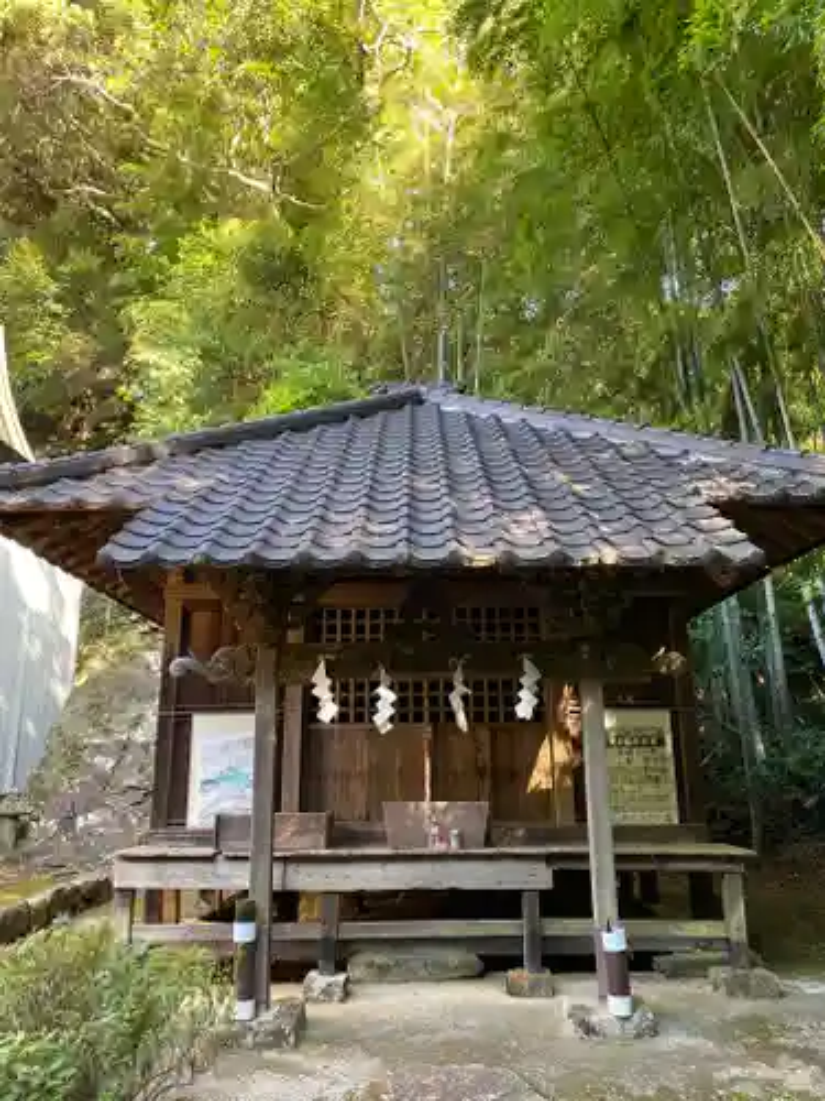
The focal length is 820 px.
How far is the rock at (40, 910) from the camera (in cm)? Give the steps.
Endpoints: (51, 890), (24, 932)
Real size ≈ 43.8 cm
Apparent size = √((51 - 24)² + (932 - 890)²) = 50 px
Depth = focal length · real size / apparent size = 820 · 43.8 / 50 = 718.3 cm
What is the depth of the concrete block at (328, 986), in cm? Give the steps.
Endpoints: (302, 986), (349, 986)
Real size ≈ 28.3 cm
Apparent size = 349 - 302 = 47 px
Depth = focal length · real size / apparent size = 820 · 28.3 / 47 = 493.7 cm
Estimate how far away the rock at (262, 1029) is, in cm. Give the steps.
Endpoints: (223, 1028), (305, 1028)
Real size ≈ 40.0 cm
Apparent size = 305 - 223 = 82 px
Depth = focal length · real size / apparent size = 820 · 40.0 / 82 = 400.0 cm
